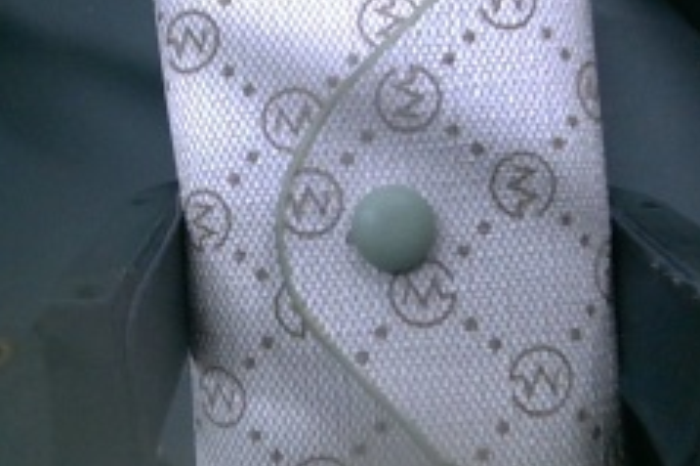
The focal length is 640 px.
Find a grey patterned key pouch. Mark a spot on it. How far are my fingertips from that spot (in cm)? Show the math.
Where the fingertips would meet: pixel (379, 236), depth ≈ 11.2 cm
Grey patterned key pouch: pixel (399, 233), depth ≈ 7.7 cm
Forward = object depth - fingertip depth = 7.7 - 11.2 = -3.5 cm
Right of the fingertips ≈ 0.0 cm
Down from the fingertips ≈ -0.3 cm
Distance = √(forward² + right² + down²) = √((-3.5)² + 0.0² + (-0.3)²) = 3.5 cm
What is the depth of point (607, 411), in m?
0.082
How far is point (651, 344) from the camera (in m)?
0.077
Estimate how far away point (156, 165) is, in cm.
14.2
